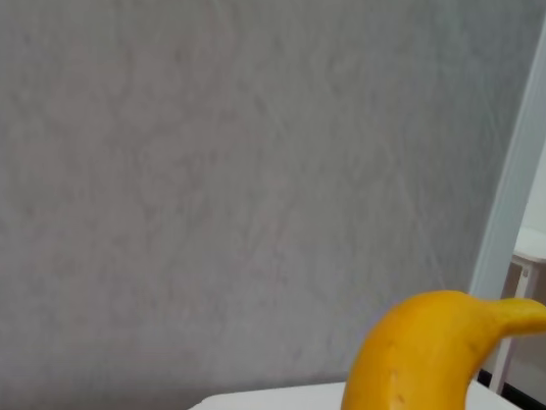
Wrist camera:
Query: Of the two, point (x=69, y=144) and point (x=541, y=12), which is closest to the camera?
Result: point (x=69, y=144)
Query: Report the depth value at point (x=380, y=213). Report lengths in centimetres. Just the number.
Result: 63.1
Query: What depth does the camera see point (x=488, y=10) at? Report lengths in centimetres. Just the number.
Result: 61.3
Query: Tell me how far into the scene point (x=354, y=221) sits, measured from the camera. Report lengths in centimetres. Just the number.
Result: 61.9
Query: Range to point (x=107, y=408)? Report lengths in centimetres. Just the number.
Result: 58.7
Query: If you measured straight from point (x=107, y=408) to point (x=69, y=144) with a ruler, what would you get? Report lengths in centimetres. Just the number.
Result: 26.1
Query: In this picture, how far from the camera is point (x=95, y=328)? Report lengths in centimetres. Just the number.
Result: 55.1
